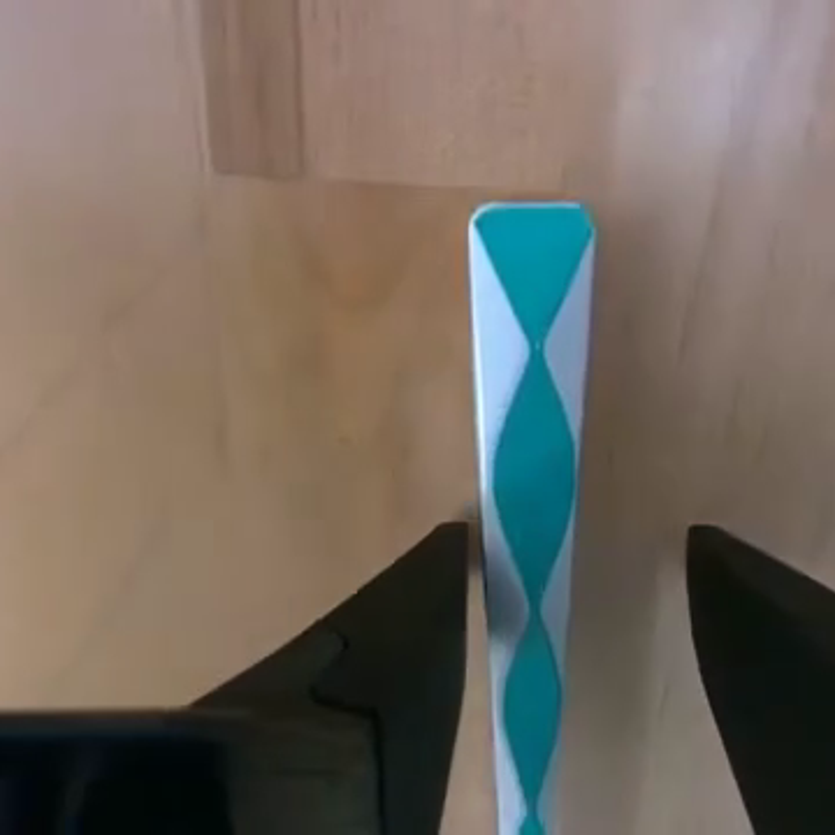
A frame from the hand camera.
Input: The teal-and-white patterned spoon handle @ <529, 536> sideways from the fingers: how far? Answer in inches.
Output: Left: 0.3in.
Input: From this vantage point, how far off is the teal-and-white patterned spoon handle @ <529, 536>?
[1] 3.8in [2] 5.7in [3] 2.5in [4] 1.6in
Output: 1
